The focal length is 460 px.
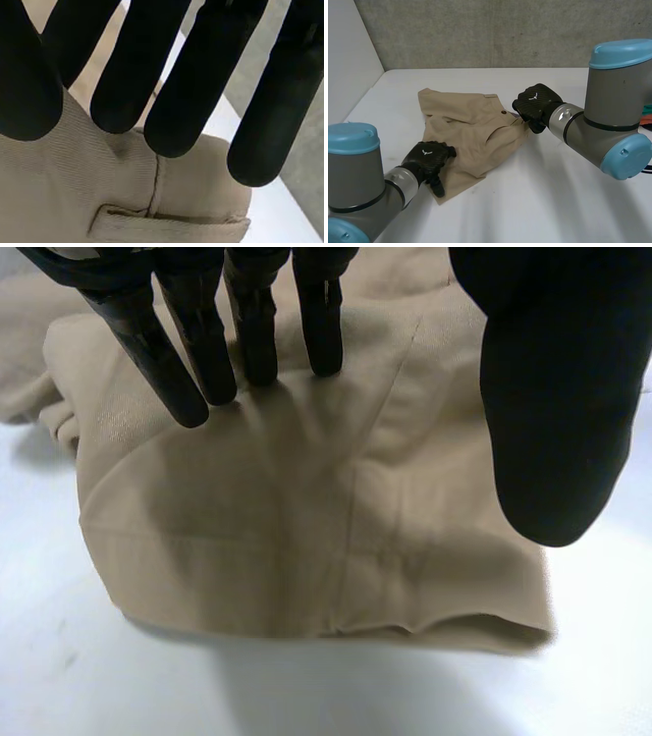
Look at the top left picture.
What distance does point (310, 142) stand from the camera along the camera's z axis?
65.1 cm

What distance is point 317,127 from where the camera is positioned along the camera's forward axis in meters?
0.646

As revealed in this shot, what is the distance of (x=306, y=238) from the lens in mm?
586

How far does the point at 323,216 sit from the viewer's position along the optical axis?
63.2 cm
